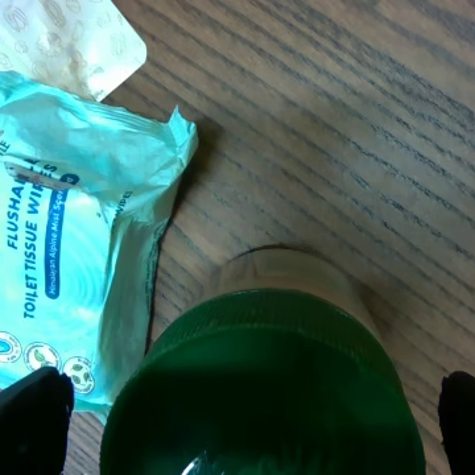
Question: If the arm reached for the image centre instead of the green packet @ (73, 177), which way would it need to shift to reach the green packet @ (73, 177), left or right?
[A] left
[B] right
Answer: A

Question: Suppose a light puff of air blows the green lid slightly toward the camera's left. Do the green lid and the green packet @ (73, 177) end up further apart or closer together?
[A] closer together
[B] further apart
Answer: A

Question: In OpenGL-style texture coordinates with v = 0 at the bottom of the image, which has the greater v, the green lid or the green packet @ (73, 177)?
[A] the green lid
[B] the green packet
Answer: B

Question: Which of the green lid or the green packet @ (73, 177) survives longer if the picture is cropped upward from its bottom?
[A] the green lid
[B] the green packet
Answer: B

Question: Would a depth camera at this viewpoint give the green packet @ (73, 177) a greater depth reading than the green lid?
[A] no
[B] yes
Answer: B

